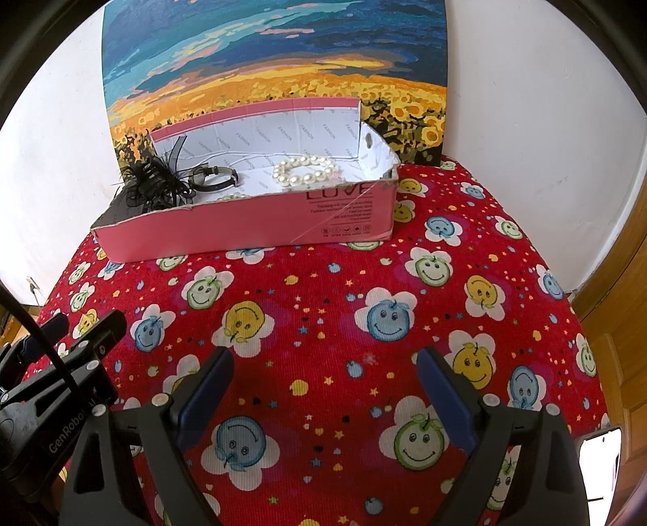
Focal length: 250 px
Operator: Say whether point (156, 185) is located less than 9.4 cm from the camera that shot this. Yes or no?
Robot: no
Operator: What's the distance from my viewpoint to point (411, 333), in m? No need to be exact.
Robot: 0.13 m
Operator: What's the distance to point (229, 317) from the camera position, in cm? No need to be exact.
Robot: 15 cm
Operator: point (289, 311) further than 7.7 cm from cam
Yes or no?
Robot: yes
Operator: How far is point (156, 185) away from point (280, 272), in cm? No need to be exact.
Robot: 16 cm
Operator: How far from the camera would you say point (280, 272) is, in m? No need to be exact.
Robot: 0.17 m
